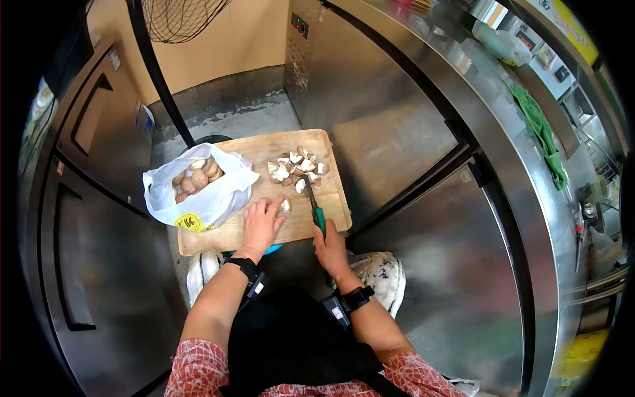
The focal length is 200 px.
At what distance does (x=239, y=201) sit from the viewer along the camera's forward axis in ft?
1.570

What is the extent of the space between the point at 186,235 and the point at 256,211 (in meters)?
0.222

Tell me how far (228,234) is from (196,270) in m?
0.148

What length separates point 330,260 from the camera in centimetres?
38.8

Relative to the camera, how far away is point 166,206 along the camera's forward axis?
0.391 metres

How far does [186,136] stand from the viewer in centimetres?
59.5

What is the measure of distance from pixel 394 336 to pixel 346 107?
2.535ft

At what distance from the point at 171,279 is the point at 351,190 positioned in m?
0.885

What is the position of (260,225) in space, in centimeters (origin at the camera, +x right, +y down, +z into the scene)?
(-14.8, 5.1, 44.6)

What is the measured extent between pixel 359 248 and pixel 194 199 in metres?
0.614

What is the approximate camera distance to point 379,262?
431 millimetres

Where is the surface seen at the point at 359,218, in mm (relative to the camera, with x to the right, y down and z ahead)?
(110, 49, 652)

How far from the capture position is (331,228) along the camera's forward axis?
429 millimetres

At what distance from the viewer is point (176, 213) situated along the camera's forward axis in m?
0.383

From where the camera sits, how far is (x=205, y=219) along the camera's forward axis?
0.401 metres

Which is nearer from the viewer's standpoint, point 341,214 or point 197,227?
point 197,227

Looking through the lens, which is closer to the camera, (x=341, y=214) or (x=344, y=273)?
(x=344, y=273)

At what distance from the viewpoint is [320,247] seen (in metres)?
0.405

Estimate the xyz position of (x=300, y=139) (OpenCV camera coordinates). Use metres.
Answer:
(-0.079, -0.198, 0.607)

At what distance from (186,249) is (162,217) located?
0.378ft
